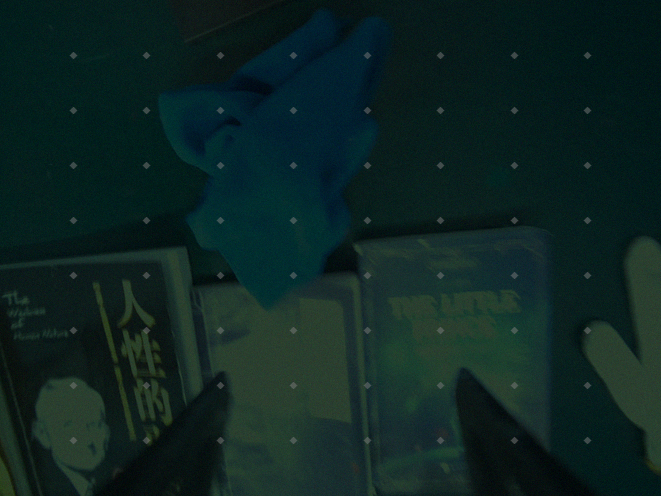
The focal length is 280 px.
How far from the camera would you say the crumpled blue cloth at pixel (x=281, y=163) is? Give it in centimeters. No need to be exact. 15
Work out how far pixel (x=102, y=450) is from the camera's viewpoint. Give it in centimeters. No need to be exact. 22
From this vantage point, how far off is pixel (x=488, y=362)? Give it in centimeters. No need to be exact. 23
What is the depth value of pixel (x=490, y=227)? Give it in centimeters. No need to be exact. 22
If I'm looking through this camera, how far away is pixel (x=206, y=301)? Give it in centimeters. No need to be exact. 21
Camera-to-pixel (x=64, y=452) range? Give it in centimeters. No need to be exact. 22
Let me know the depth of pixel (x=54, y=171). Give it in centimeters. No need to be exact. 20
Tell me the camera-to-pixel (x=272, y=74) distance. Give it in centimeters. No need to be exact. 17
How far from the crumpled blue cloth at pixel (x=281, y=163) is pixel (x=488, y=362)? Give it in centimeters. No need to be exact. 22
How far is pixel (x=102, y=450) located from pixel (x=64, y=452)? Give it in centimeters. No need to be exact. 3
